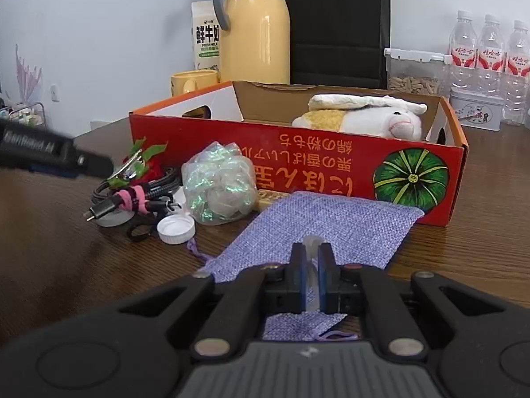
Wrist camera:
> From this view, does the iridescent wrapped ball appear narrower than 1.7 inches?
nope
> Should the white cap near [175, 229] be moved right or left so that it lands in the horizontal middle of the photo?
right
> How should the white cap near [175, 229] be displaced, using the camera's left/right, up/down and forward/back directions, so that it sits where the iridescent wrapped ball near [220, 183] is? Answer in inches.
1.4 inches to the right / 1.4 inches up / 0.2 inches forward
